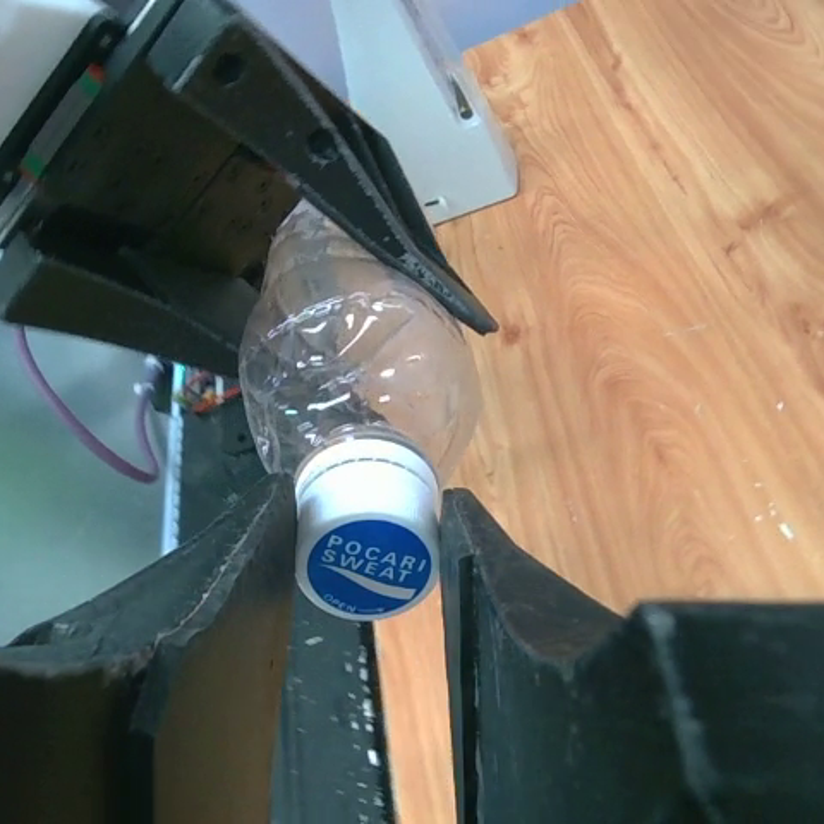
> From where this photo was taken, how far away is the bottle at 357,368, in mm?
177 mm
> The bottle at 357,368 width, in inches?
2.3 in
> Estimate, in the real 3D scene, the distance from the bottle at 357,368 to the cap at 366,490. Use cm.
4.3 cm
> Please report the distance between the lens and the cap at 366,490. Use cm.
14.2 cm
